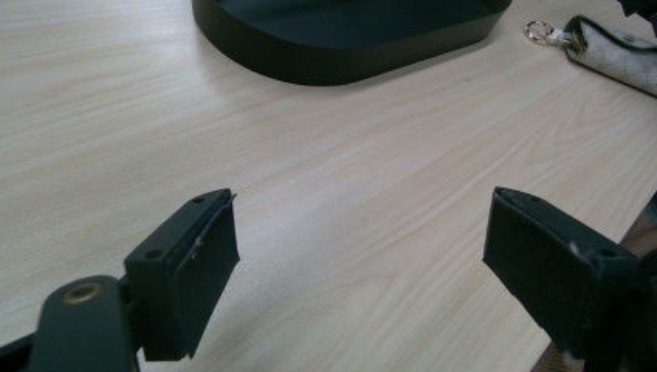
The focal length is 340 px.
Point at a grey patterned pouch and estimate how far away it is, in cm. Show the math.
Pixel: (609, 50)
Opposite edges: (588, 68), (605, 28)
Span in pixels = sqrt((605 - 588)^2 + (68 - 28)^2) = 43 px
True span ≈ 4.3 cm
Distance from the camera = focal length * true span / span in pixels = 340 * 4.3 / 43 = 34.0 cm
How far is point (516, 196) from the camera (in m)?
0.089
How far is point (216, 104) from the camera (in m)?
0.189
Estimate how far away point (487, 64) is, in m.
0.287
